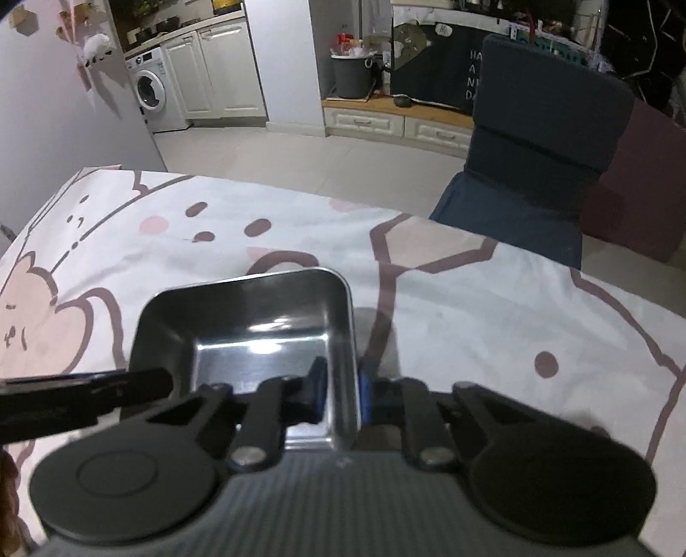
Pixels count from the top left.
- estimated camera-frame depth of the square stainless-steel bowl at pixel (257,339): 20.1 cm
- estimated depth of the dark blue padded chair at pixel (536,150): 65.7 cm
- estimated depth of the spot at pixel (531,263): 23.4 cm
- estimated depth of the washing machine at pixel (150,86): 198.3 cm
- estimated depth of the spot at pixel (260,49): 149.6 cm
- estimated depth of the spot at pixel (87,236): 31.5 cm
